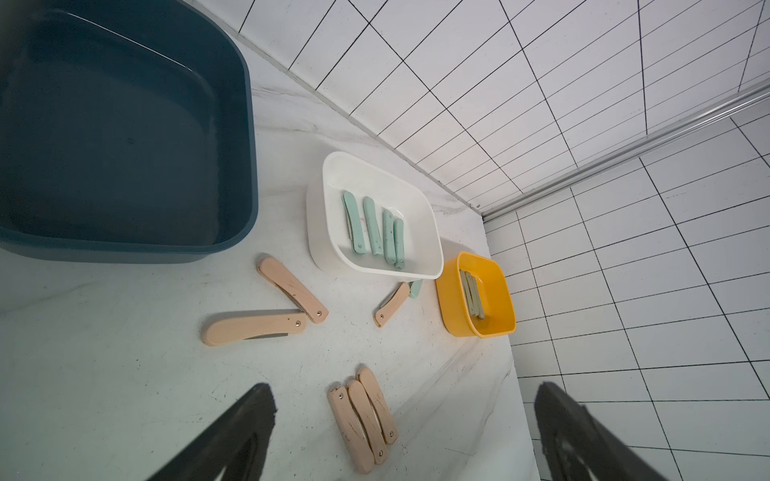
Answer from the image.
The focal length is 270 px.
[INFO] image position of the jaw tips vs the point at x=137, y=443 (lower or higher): Higher.
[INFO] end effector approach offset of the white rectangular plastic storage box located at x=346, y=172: 34.8 cm.
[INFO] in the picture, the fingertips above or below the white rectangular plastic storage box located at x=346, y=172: Below.
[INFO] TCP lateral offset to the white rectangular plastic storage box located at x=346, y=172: Left: 7.9 cm.
